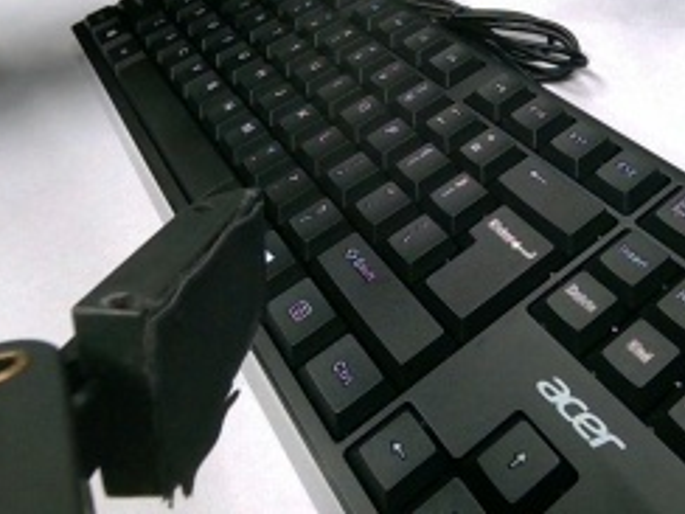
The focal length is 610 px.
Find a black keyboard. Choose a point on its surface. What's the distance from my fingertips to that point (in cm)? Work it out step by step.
Where the fingertips would meet: at (474, 212), depth ~ 11.2 cm
Black keyboard: at (503, 374), depth ~ 14.8 cm
Ahead = object depth - fingertip depth = 14.8 - 11.2 = 3.6 cm
Right of the fingertips ~ 1.0 cm
Down from the fingertips ~ 4.2 cm
Straight-line distance = sqrt(ahead**2 + right**2 + down**2) = sqrt(3.6**2 + 1.0**2 + 4.2**2) = 5.6 cm
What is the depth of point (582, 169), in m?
0.19
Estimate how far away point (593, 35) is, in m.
0.27
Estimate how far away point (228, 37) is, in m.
0.28
